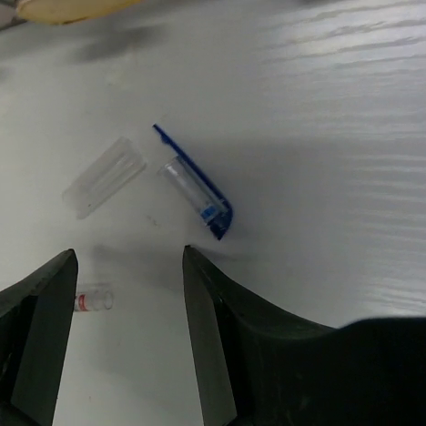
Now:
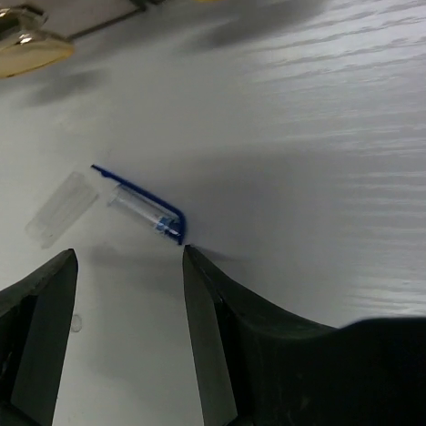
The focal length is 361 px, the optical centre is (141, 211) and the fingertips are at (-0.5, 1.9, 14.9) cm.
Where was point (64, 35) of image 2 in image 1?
out of view
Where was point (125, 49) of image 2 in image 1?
[186, 6]
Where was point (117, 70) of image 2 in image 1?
[177, 28]
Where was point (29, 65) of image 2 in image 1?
[90, 11]
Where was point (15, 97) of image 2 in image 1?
[61, 53]
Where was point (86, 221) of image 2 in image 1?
[130, 192]
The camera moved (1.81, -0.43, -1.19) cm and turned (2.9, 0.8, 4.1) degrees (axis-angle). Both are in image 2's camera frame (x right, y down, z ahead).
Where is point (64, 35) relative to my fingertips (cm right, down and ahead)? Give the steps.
Match in image 1: out of view, so can't triangulate
Depth ≈ 14.3 cm
Right of the camera = (x - centre x) * depth / focal length = (64 - 141) * 14.3 / 361 = -3.1 cm
Down from the camera = (y - centre y) * depth / focal length = (35 - 211) * 14.3 / 361 = -7.0 cm
From the fingertips = (right, down, depth) - fingertips = (-3.1, -7.0, 14.3) - (-0.5, 1.9, 14.9) = (-2.6, -8.9, -0.6) cm
Between the fingers? no
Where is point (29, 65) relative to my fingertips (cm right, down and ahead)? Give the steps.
Match in image 1: (90, 11)
Lens distortion: small
Without the rotation = (90, 11) rotated by (-2.9, -0.8, -4.1) degrees = (73, 38)
Parallax in x = 73 - 29 = 44 px
Pixels from centre = 73 - 141 = -68 px
Depth = (focal length * move right - pixels from centre * move ahead) / parallax = (361 * 1.81 - (-68) * (-1.19)) / 44 = (653.41 - 80.92) / 44 = 572.49 / 44 = 13.0 cm
Right of the camera = (x - centre x) * depth / focal length = (29 - 141) * 13.0 / 361 = -4.0 cm
Down from the camera = (y - centre y) * depth / focal length = (65 - 211) * 13.0 / 361 = -5.3 cm
From the fingertips = (right, down, depth) - fingertips = (-4.0, -5.3, 13.0) - (-0.5, 1.9, 14.9) = (-3.5, -7.2, -1.9) cm
Between the fingers? no
